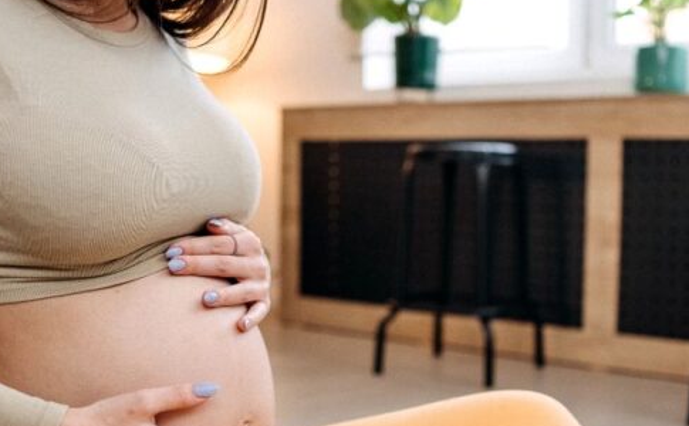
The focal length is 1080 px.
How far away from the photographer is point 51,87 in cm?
97

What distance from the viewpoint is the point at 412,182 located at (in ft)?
12.1

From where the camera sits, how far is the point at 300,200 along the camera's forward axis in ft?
14.9

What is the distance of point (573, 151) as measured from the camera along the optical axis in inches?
145

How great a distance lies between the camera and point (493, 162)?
11.4 ft

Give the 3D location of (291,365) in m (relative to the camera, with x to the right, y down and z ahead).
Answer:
(-0.17, 0.51, 3.62)

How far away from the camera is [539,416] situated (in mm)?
1101

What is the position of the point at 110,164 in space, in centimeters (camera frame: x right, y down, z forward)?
(-21, -4, 97)

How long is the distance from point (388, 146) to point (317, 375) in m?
1.13

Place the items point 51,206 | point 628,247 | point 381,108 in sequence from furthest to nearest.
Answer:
1. point 381,108
2. point 628,247
3. point 51,206

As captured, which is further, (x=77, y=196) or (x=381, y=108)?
(x=381, y=108)

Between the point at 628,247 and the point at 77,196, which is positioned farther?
the point at 628,247

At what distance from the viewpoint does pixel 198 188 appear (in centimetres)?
104

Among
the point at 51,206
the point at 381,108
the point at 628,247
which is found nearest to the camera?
the point at 51,206

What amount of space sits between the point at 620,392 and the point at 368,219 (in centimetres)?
142

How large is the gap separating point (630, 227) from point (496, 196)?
537 millimetres

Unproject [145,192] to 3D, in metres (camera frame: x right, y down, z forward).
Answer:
(-0.18, -0.02, 0.99)

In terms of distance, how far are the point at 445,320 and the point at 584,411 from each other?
109 centimetres

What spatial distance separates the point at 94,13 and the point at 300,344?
309 centimetres

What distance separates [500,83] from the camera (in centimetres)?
429

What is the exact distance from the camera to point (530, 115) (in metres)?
3.78

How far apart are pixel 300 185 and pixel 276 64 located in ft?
2.63

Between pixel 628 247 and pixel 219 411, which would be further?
pixel 628 247
